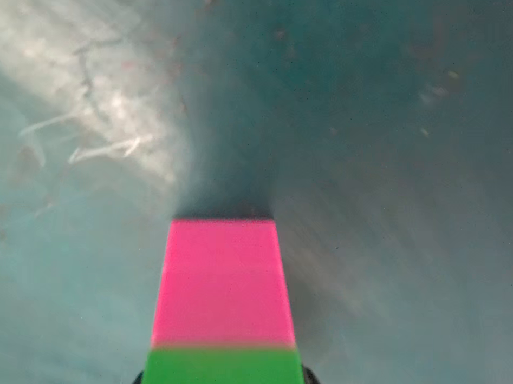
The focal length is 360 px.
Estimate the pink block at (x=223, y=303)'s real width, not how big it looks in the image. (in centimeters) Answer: 3.1 centimeters
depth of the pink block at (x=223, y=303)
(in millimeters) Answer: 86 millimeters
